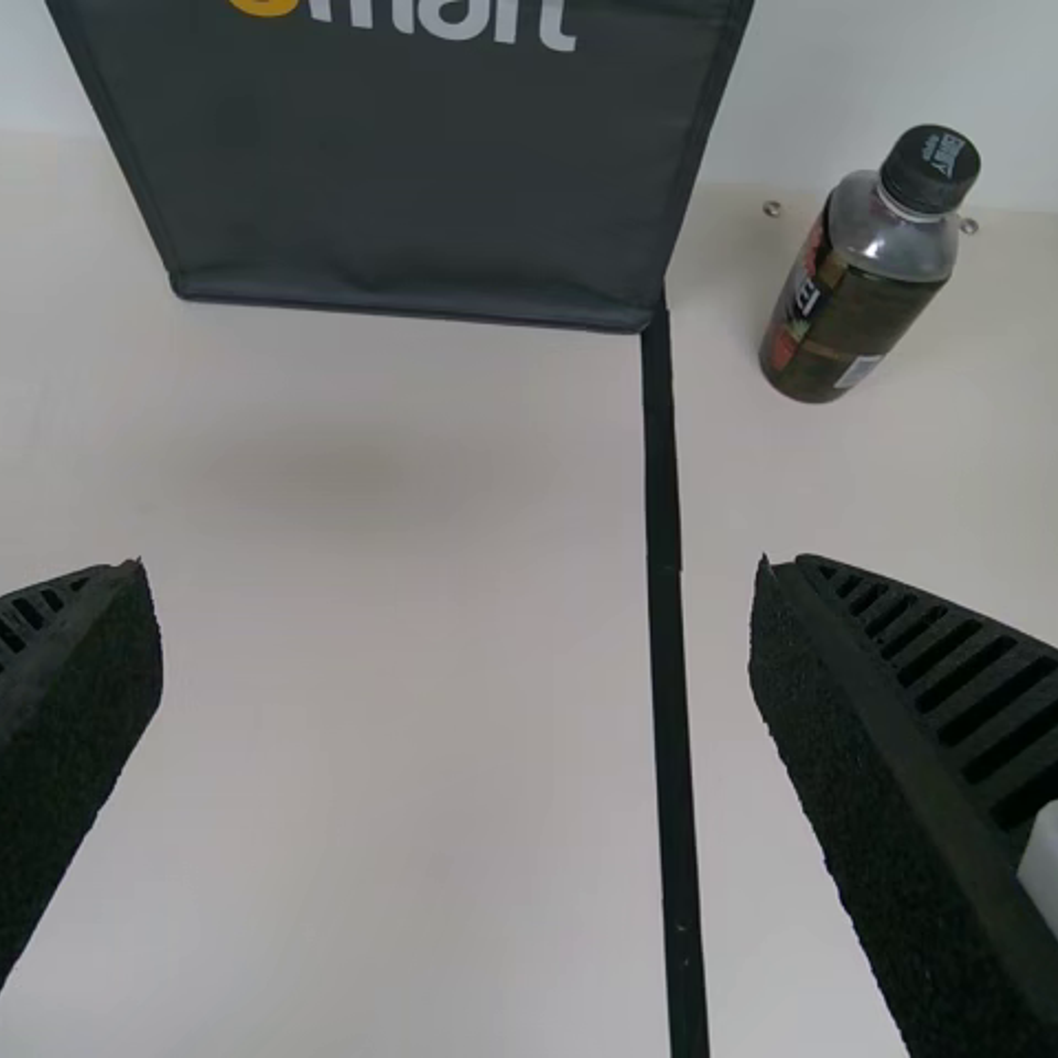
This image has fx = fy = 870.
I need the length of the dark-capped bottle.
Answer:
16.5 cm
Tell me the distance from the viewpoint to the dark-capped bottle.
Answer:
43.1 cm
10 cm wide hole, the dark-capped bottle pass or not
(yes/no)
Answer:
yes
